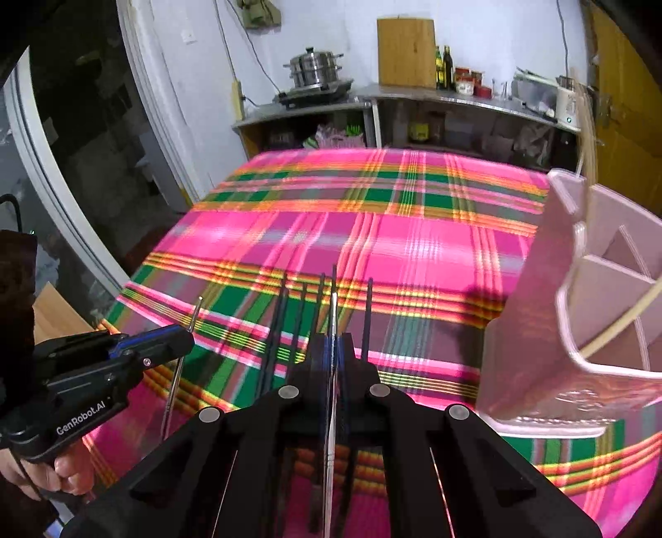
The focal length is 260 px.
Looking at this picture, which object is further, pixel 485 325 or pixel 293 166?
pixel 293 166

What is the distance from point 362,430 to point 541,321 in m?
0.10

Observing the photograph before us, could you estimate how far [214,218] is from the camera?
376 millimetres

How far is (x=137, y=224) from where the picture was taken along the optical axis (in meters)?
2.15

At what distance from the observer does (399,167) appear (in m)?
0.39

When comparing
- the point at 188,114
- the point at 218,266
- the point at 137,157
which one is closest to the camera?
the point at 218,266

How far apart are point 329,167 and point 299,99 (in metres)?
0.87

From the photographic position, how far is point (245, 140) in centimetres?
122.2

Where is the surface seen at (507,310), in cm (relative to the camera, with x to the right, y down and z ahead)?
(12.8, 2.3, 15.0)

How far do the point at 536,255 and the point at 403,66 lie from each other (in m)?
1.44

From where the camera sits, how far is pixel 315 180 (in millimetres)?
399

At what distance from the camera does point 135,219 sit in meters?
2.25

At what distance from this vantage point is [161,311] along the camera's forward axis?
261 mm

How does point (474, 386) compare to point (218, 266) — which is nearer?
point (474, 386)

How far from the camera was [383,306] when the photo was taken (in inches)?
8.57

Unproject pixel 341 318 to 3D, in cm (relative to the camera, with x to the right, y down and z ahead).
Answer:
(1.0, 3.5, 21.7)

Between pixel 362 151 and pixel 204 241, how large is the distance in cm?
34.2
